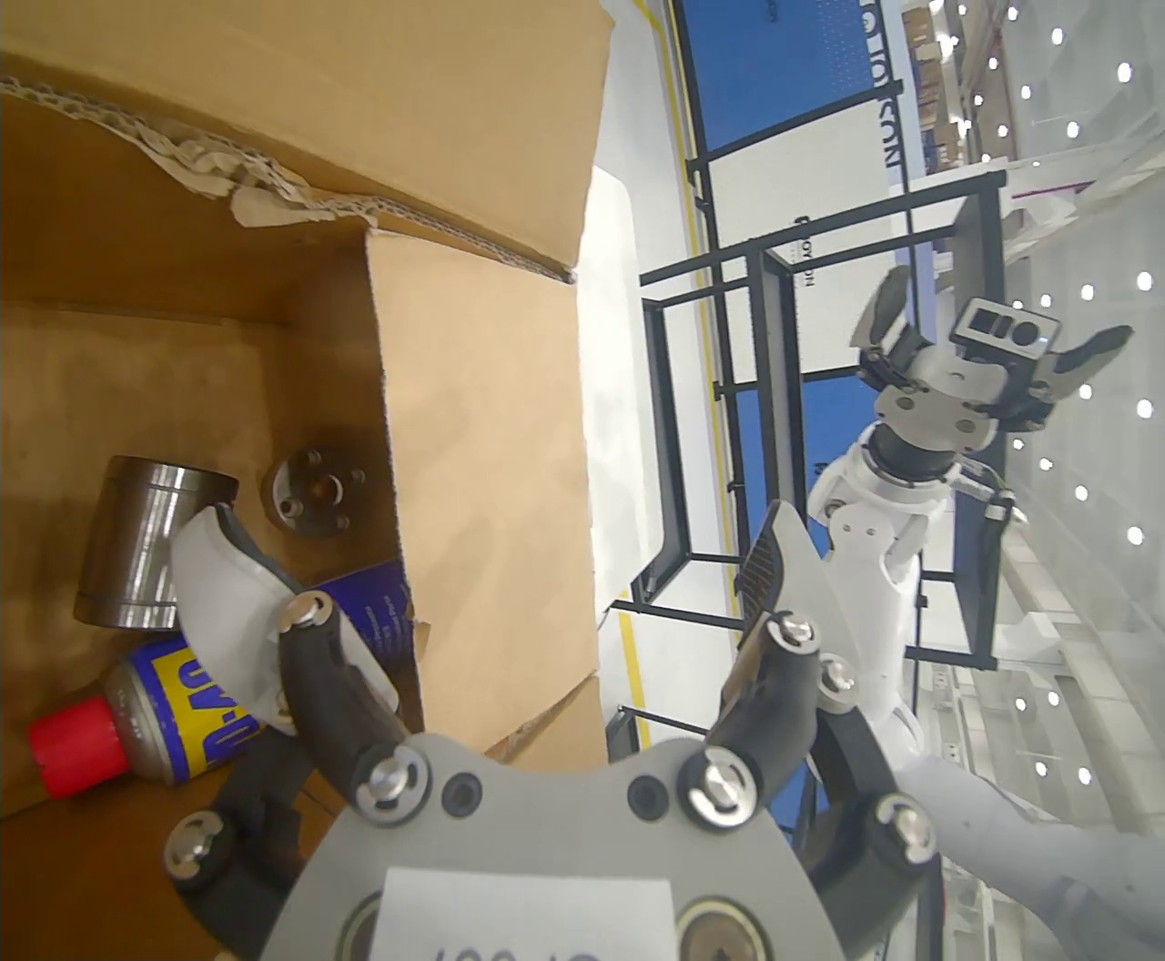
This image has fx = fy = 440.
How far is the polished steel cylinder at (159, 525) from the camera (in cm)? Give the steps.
Real span: about 7.2 cm
Opposite edges: (134, 630), (175, 464)
Span in pixels = sqrt((175 - 134)^2 + (630 - 464)^2) = 171 px
Distance from the camera = focal length * real span / span in pixels = 440 * 7.2 / 171 = 18.5 cm
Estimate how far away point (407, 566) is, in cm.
16.8
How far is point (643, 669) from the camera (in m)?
1.992
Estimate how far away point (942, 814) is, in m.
0.392
